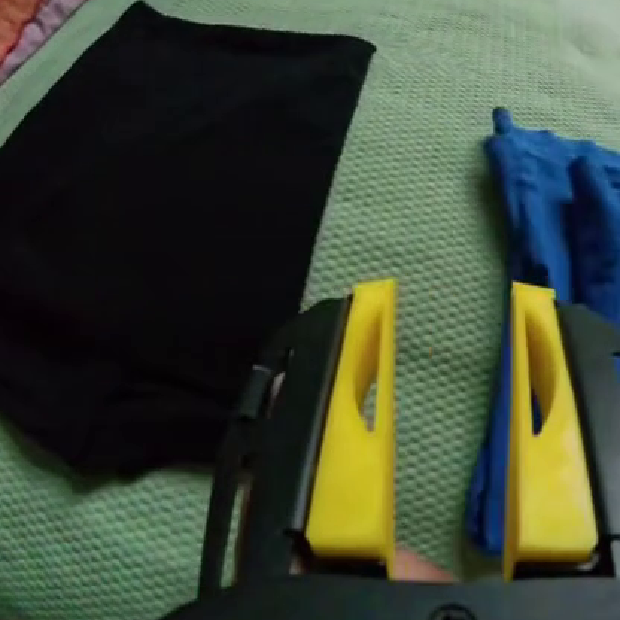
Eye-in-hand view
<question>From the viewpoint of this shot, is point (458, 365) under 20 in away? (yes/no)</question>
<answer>Yes</answer>
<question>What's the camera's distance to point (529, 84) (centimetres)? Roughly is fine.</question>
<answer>37 cm</answer>
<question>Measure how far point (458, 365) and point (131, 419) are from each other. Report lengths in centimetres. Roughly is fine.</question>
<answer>22 cm</answer>
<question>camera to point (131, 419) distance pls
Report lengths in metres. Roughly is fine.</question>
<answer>0.26 m</answer>
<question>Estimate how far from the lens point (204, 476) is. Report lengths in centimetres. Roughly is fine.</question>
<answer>26 cm</answer>
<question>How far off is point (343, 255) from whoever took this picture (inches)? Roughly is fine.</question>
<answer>12 in</answer>
